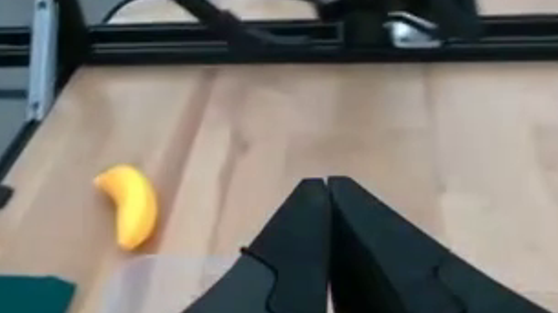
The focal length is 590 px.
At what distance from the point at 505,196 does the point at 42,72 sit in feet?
1.626

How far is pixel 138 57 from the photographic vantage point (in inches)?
28.06

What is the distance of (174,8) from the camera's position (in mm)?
785

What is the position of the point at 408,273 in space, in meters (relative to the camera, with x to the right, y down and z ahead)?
(0.015, 0.013, 0.070)

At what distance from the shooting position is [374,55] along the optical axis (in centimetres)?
67.3

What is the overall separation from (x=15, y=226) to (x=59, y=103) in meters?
0.185

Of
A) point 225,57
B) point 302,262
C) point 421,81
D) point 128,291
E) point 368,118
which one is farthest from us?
point 225,57

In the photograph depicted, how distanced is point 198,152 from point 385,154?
7.11 inches

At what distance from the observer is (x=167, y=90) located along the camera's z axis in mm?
671

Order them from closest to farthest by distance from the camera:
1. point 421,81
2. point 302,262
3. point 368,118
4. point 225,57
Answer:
point 302,262
point 368,118
point 421,81
point 225,57

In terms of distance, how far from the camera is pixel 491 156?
55.1 cm

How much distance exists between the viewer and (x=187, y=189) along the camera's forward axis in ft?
1.806

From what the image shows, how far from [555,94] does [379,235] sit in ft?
1.965

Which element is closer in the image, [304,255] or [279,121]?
[304,255]

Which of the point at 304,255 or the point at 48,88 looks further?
the point at 48,88

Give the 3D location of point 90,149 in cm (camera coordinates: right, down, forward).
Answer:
(-19.2, -0.8, 60.5)

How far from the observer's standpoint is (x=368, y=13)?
0.651 meters

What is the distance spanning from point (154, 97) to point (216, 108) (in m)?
0.078

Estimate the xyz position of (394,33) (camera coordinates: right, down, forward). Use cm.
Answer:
(13.2, -14.1, 67.5)

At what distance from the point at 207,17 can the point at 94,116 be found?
0.168 metres

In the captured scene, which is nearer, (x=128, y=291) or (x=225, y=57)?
(x=128, y=291)

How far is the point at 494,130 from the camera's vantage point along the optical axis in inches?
22.72

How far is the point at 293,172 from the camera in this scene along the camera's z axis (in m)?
0.555
